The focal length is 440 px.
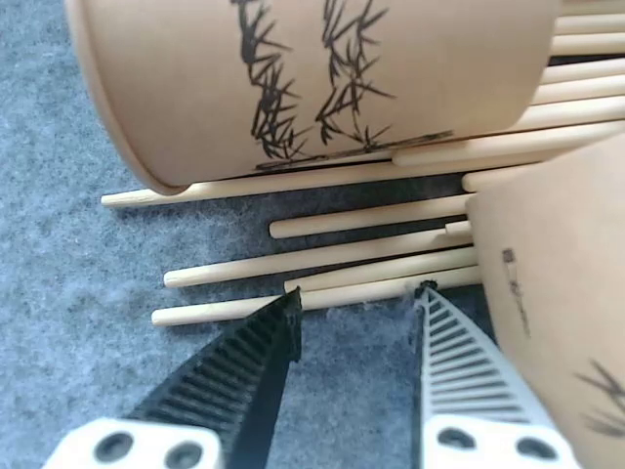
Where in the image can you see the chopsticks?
(321, 260)

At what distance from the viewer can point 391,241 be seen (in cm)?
13.4

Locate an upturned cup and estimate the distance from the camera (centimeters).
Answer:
(566, 293), 7.2 centimeters

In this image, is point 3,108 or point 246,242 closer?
point 246,242

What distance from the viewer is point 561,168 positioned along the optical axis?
0.255 feet

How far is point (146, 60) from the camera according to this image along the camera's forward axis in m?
0.079

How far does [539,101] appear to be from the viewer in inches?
5.07

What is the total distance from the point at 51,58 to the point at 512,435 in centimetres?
19.1

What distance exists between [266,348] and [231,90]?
5.9 centimetres

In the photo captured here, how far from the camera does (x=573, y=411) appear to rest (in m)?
0.071

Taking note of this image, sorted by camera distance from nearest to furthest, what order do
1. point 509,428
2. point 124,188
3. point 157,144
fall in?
point 509,428
point 157,144
point 124,188

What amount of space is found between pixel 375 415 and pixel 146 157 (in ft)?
0.321

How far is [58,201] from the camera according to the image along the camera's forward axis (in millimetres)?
161

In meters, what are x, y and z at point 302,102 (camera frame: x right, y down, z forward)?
(-0.002, -0.026, 0.088)

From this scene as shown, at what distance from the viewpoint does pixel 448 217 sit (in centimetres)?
13.4

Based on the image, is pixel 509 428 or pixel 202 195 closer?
pixel 509 428

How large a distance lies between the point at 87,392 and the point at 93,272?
0.134ft

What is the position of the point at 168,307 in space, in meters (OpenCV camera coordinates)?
(-0.048, 0.025, 0.149)

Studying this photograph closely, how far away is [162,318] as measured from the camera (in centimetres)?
14.4
